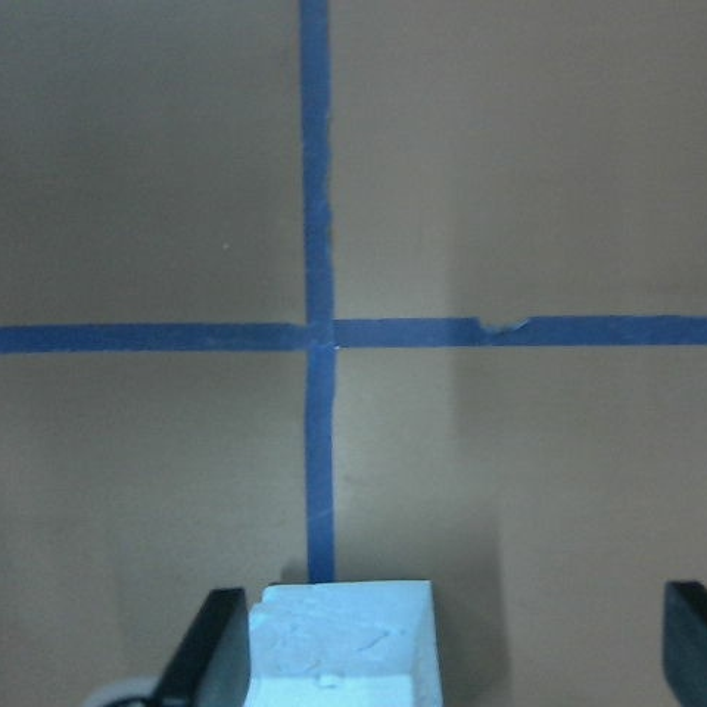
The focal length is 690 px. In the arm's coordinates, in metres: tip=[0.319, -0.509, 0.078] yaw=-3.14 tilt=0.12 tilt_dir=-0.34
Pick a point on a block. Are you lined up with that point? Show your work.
Block: pixel (349, 644)
Spot straight below the gripper: (460, 501)
Offset right in the picture ≈ -0.033 m
Offset up in the picture ≈ -0.033 m
Picture right, in the arm's axes = (cos(yaw), sin(yaw)) = (cos(-3.14), sin(-3.14)) = (-1.000, -0.002)
Picture up, in the arm's axes = (-sin(yaw), cos(yaw)) = (0.002, -1.000)
Move = offset right · picture right + offset up · picture up = -0.033 · (-1.000, -0.002) + (-0.033) · (0.002, -1.000) = (0.033, 0.033) m
Goal = tip + move = (0.319, -0.509) + (0.033, 0.033) = (0.352, -0.476) m
Length of the move = √(0.033² + 0.033²) = 0.047 m
Lined up (within 0.02 m)? 0.047 ≥ 0.02, so no
